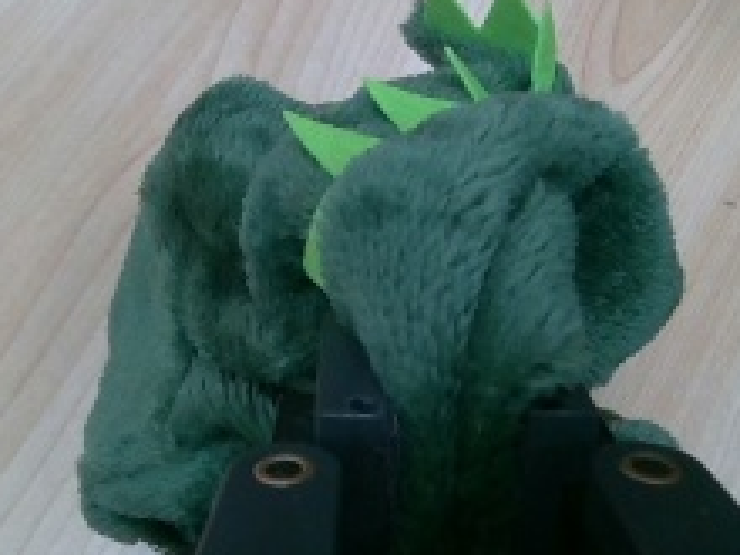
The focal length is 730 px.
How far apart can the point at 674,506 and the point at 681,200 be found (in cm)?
19.1

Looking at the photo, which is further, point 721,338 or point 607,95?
point 607,95

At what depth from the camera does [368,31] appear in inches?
10.10

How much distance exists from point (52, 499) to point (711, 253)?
21.5 cm

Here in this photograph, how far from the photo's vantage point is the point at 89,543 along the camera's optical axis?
20.6 centimetres

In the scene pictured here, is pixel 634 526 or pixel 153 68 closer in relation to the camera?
pixel 634 526

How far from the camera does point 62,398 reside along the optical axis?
0.219 meters

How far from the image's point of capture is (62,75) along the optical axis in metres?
0.252

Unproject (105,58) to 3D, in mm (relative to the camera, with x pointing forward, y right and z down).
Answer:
(254, -92, -76)

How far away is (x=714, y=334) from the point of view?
225 mm

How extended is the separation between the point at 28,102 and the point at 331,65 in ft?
0.342

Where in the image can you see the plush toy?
(445, 230)

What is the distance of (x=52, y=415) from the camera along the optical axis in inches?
8.57

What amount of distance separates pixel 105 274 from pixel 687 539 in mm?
204

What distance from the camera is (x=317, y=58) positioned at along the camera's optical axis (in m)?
0.254

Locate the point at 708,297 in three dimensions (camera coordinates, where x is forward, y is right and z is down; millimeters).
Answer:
(228, 104, 6)

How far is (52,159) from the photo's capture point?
0.243 m

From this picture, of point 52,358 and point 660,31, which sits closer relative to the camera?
point 52,358
